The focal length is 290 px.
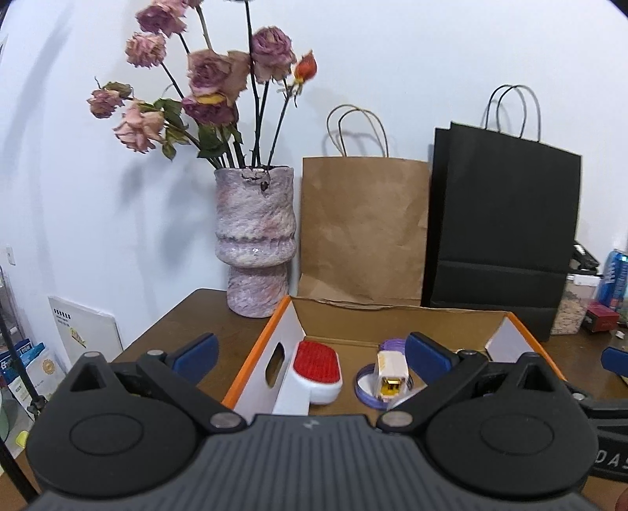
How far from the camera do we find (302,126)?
0.476 metres

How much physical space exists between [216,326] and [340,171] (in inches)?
12.41

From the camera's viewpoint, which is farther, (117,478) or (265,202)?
(265,202)

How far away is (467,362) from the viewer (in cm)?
8.7

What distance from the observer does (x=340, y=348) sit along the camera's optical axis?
0.403 metres

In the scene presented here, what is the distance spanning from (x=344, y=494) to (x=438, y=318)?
1.257 feet

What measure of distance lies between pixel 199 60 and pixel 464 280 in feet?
1.514

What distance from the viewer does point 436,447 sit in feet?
0.156

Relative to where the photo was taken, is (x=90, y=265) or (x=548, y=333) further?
(x=90, y=265)

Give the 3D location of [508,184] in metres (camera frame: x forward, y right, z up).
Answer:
(0.346, 0.285, 0.114)

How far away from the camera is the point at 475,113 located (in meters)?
0.412

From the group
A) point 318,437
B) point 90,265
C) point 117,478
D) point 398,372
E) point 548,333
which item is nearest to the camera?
point 117,478

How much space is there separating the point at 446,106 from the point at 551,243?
0.289 meters

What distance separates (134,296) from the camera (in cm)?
66.4

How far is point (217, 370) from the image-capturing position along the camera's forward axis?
343mm

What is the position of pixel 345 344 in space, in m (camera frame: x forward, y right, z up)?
(0.409, 0.048, -0.117)

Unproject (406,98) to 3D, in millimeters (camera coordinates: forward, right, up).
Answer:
(429, 162, 282)

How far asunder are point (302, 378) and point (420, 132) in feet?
1.405

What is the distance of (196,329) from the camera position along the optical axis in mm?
433

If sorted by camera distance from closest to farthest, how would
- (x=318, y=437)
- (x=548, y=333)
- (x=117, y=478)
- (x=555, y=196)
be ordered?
(x=117, y=478)
(x=318, y=437)
(x=555, y=196)
(x=548, y=333)

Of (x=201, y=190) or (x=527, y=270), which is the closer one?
(x=527, y=270)

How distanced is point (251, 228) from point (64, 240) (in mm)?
729

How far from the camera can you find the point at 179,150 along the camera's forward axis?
1.729ft
